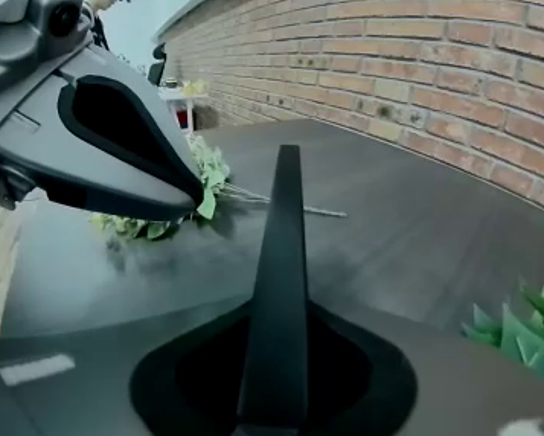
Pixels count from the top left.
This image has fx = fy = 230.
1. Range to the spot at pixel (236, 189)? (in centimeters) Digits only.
32.5
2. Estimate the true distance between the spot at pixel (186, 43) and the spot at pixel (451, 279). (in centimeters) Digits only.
255.6
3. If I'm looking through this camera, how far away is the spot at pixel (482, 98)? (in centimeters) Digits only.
35.5
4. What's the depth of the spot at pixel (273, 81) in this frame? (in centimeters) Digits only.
93.7
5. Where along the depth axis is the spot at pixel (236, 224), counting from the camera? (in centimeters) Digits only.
28.1
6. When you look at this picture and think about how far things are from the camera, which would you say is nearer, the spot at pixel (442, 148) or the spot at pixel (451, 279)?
spot at pixel (451, 279)
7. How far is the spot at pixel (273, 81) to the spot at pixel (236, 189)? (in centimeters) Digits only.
84.6
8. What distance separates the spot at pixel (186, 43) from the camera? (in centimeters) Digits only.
177.5
